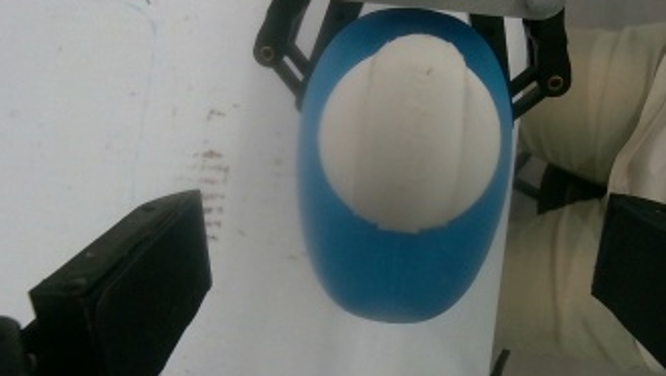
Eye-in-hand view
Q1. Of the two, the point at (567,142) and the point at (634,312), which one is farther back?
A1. the point at (567,142)

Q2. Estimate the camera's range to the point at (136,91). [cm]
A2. around 37.0 cm

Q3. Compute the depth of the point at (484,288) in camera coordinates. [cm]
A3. around 33.6 cm

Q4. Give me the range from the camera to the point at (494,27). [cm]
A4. around 14.8 cm

